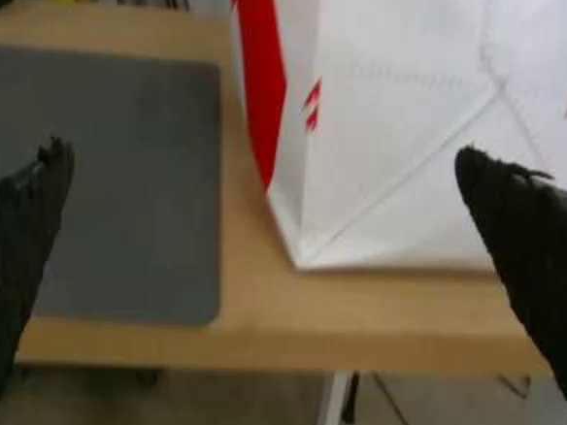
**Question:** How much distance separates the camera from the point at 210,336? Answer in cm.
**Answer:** 26.1 cm.

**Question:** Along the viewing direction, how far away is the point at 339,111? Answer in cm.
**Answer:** 27.0 cm.

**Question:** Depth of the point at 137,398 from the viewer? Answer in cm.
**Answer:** 120.4 cm.

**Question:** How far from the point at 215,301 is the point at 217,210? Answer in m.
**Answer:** 0.083 m.

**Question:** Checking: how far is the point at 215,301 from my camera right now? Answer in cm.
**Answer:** 27.5 cm.

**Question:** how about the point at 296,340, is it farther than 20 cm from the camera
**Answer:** Yes.

